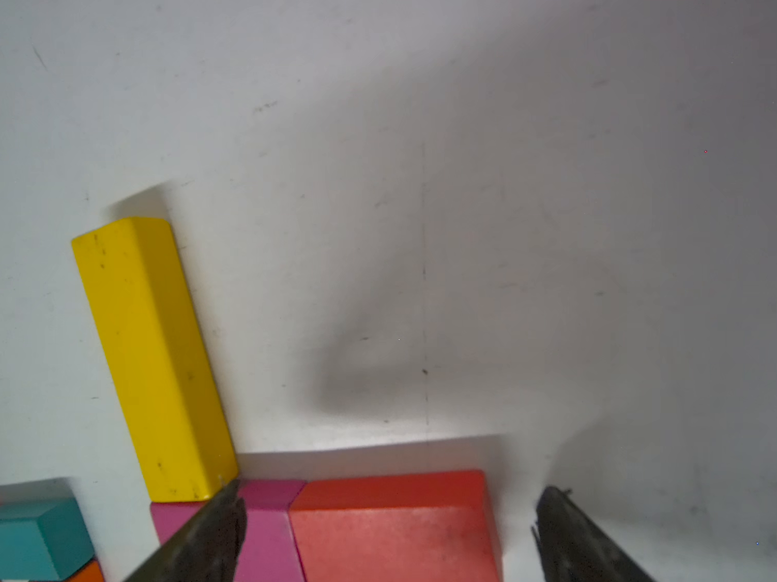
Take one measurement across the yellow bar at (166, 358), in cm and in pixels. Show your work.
Physical span ≈ 3.2 cm
Edge pixels: (111, 374), (203, 348)
Span in pixels = √((203 - 111)² + (374 - 348)²) = 96 px
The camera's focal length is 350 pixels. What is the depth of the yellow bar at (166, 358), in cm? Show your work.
Depth = focal length × physical span / span in pixels = 350 × 3.2 / 96 = 11.7 cm
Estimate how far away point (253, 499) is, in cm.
11.9
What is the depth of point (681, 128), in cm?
8.0
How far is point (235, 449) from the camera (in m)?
0.130
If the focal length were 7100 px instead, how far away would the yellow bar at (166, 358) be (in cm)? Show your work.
Depth = focal length × physical span / span in pixels = 7100 × 3.2 / 96 = 236.7 cm
